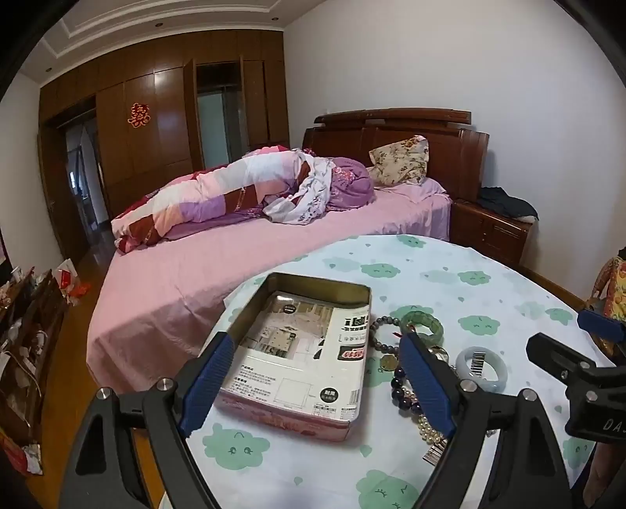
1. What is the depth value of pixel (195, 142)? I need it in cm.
229.5 centimetres.
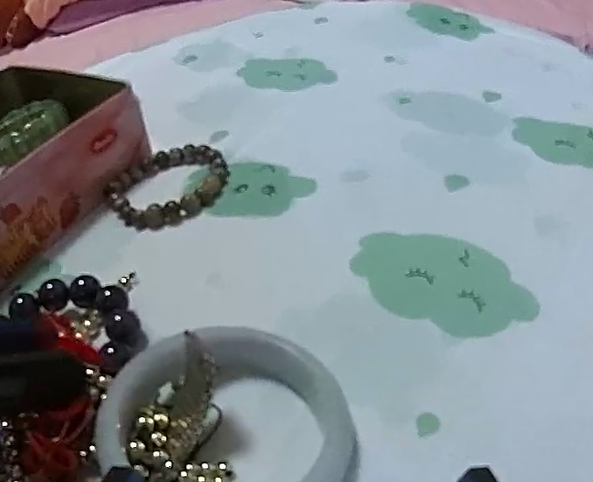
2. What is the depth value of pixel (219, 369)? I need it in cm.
17.1 centimetres.
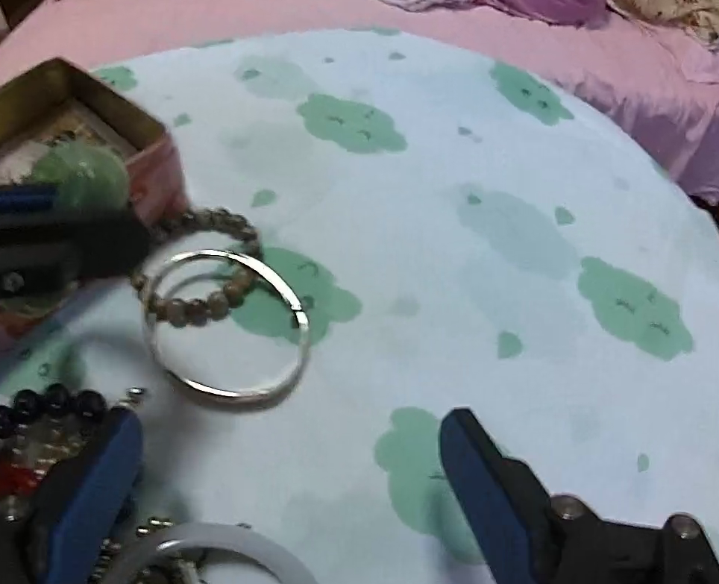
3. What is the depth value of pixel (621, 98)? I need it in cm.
68.9 centimetres.
